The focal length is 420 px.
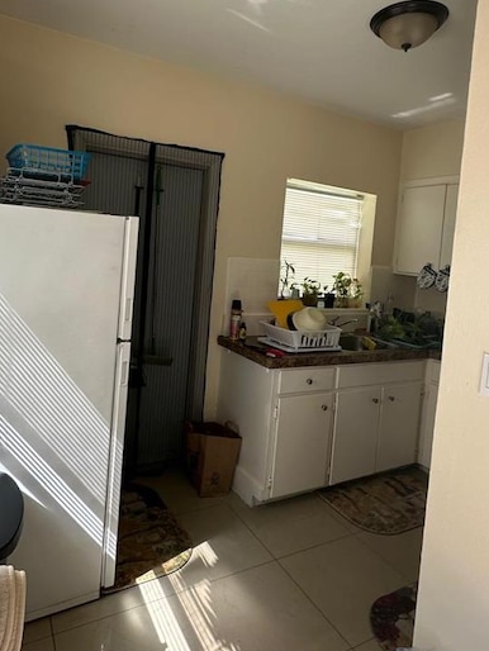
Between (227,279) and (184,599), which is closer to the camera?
(184,599)

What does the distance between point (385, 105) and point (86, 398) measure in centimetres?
266

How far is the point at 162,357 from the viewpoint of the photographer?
272cm

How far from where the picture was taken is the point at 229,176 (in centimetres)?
268

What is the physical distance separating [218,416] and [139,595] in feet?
3.88

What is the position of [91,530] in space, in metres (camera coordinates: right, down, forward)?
(-0.61, 0.78, 1.77)

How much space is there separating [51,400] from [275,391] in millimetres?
1243

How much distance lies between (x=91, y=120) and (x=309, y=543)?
2.53 m

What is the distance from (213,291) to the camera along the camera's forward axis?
2.79 m

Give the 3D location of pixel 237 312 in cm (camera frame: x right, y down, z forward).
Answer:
(-5, -11, 284)

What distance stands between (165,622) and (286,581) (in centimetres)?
57

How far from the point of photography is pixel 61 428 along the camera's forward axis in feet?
5.28

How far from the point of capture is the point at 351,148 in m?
3.13

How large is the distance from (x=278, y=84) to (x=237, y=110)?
12.1 inches

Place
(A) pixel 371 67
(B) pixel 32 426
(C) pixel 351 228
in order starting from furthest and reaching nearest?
(C) pixel 351 228 > (A) pixel 371 67 > (B) pixel 32 426

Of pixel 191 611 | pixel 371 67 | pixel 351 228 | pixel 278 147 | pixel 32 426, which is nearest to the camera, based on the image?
pixel 32 426

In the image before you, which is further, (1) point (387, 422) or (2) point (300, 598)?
(1) point (387, 422)

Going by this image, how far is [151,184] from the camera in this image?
2.44 meters

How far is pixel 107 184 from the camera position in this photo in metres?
2.32

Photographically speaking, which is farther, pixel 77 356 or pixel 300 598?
pixel 300 598

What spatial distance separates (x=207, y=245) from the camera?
107 inches

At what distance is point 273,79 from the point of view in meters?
2.48

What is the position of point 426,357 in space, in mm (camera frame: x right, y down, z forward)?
(1220, 185, 3004)
